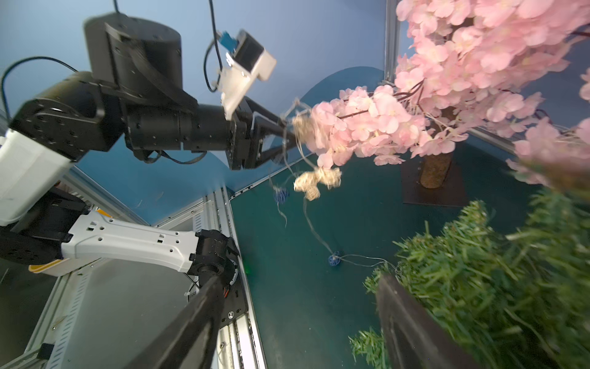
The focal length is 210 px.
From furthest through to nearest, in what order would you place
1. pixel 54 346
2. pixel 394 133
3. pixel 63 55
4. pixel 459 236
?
pixel 54 346
pixel 63 55
pixel 394 133
pixel 459 236

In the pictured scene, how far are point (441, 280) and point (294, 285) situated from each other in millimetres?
372

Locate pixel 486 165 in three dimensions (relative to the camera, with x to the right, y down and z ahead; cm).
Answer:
(51.7, -1.8, 55.9)

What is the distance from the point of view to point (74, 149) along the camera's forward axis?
0.770 ft

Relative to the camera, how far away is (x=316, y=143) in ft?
1.00

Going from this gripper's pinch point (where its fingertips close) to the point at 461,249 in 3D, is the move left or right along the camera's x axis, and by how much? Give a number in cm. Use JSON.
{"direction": "right", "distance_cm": 13.3}

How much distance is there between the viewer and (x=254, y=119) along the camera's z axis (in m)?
0.27

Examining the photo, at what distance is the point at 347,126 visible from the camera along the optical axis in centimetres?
29.1

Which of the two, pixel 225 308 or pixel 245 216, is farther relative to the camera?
pixel 245 216

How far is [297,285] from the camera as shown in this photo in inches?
18.93

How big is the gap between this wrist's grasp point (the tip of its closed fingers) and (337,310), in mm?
404

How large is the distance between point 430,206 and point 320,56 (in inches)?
20.82

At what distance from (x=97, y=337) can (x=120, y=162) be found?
1.367ft

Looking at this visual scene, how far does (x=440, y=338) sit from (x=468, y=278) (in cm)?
13.9

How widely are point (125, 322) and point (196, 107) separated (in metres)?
0.60

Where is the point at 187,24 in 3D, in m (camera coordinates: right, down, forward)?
(-0.263, -0.337, 0.502)

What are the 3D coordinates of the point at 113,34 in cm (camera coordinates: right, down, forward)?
(-15.9, -11.2, 18.0)

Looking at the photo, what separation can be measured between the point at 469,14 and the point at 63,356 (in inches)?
40.59

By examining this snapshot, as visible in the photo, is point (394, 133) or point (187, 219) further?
point (187, 219)

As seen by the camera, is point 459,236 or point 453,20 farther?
point 453,20

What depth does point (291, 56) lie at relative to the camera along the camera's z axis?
25.17 inches

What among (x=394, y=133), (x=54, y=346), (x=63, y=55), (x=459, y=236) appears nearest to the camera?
(x=459, y=236)

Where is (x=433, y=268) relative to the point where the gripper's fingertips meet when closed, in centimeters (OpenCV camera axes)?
(11.3, 2.2, 7.4)

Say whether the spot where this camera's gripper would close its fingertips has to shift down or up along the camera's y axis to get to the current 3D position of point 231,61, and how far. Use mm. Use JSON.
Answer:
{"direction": "up", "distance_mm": 161}

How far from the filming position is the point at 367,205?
0.57 m

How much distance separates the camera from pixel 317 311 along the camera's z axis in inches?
17.14

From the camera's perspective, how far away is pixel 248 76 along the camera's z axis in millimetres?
225
